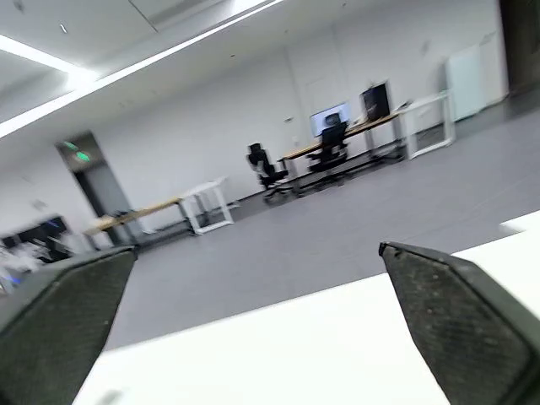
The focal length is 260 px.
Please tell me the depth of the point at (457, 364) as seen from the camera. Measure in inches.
It's roughly 2.4 inches from the lens.
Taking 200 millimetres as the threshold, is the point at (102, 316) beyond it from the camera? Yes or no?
no
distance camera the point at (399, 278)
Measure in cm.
Depth: 8.6 centimetres.
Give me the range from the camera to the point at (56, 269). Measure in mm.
That's 67 millimetres.
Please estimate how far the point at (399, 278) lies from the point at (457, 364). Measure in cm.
About 2.9 centimetres.
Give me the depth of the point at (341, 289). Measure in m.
Depth: 0.423 metres.
